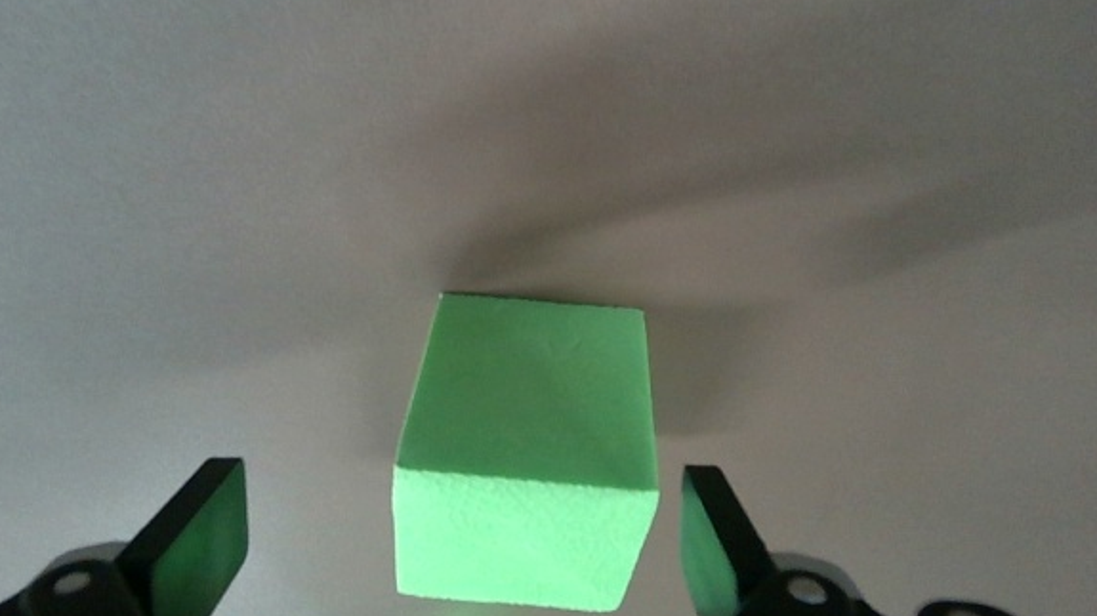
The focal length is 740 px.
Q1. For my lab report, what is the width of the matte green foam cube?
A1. 5.9 centimetres

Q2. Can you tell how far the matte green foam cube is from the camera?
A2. 16.7 centimetres

